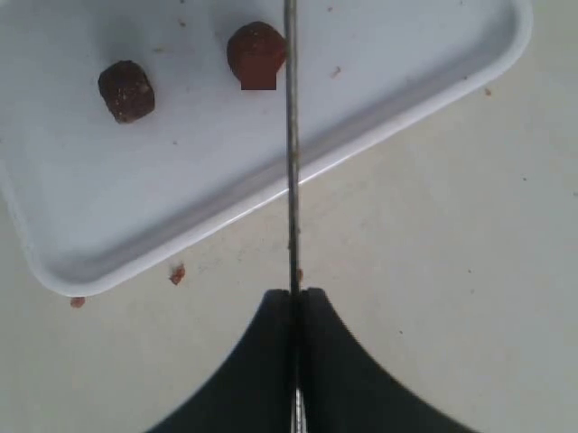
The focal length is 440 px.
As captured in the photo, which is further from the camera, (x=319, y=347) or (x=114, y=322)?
(x=114, y=322)

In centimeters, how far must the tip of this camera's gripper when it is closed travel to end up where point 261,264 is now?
8.9

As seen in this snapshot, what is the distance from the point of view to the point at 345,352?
0.084 metres

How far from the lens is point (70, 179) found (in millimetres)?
228

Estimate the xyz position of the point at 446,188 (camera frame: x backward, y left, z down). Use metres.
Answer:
(-0.201, -0.072, -0.004)

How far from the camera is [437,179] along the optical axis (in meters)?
0.202

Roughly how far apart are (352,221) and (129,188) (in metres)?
0.111

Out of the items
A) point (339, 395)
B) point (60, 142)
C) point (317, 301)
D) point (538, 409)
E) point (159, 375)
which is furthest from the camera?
point (60, 142)

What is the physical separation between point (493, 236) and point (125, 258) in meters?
0.167

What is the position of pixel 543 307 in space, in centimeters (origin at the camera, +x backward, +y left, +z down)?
(-18.8, -10.7, 4.5)

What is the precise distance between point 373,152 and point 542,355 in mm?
111

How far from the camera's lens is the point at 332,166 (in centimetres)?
20.3

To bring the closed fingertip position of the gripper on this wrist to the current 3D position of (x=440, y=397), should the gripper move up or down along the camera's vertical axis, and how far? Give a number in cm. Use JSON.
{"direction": "down", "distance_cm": 5.0}

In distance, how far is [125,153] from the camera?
0.225 metres

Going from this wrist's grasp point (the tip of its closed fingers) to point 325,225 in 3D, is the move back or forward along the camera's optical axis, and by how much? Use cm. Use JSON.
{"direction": "forward", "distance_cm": 8.6}

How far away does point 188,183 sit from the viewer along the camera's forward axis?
218 millimetres

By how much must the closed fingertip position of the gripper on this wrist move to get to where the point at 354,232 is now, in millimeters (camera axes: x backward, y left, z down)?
(-84, -29, -18)

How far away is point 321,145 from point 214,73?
67mm

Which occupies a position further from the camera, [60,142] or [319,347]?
[60,142]

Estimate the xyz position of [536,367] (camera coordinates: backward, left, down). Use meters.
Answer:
(-0.185, -0.102, 0.070)

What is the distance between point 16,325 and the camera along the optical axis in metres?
0.221

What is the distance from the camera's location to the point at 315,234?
0.206 m

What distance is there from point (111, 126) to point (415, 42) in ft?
0.512

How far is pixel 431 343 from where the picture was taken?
0.630 feet

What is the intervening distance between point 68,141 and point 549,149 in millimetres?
230

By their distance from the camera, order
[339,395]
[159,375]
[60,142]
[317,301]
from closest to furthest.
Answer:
1. [339,395]
2. [317,301]
3. [159,375]
4. [60,142]

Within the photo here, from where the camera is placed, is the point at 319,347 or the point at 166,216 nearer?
the point at 319,347
